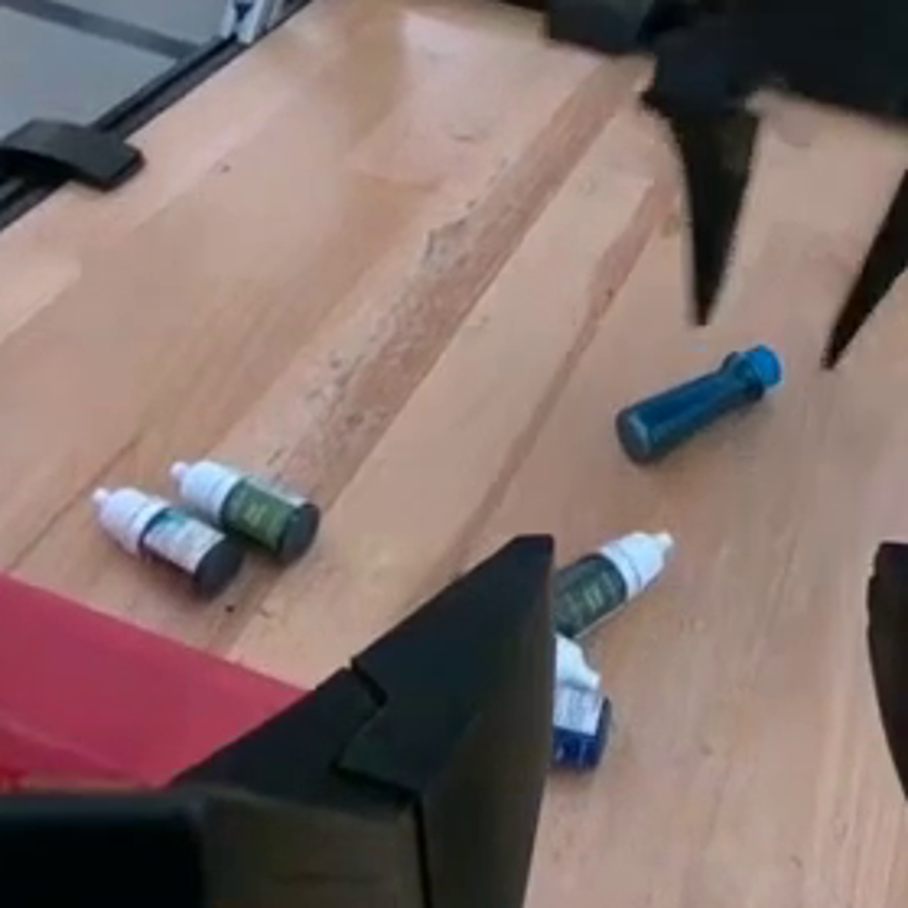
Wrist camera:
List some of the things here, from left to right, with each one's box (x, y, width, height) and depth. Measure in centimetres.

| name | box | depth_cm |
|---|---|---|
| small dropper bottle | [94, 488, 150, 111] | 30.0 |
| small dropper bottle | [550, 534, 124, 104] | 30.3 |

